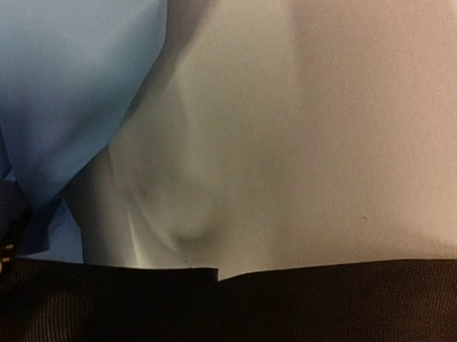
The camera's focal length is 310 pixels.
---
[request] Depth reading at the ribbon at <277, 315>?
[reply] 82mm
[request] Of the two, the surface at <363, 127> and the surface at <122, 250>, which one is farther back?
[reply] The surface at <122, 250>
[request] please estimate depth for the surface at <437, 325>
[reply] 66mm
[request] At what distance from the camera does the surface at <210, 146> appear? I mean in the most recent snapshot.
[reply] 101mm
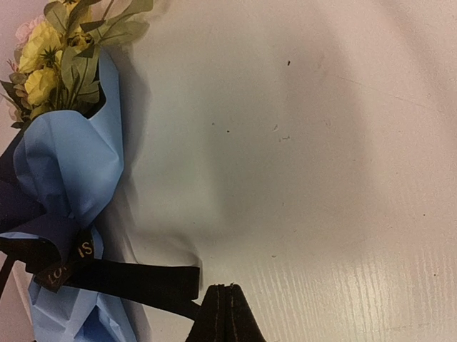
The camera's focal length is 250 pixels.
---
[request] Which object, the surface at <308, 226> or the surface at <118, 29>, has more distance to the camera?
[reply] The surface at <118, 29>
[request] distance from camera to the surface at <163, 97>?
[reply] 195mm
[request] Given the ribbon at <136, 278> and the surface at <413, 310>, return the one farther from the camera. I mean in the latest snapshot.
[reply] The ribbon at <136, 278>
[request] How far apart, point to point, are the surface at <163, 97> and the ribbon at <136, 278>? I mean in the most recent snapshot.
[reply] 152mm
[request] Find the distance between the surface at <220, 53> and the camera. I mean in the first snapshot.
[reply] 95mm
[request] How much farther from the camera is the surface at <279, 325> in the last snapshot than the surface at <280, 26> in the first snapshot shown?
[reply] 68mm
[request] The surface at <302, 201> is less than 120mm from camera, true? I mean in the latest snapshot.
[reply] No
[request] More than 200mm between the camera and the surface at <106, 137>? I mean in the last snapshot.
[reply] No
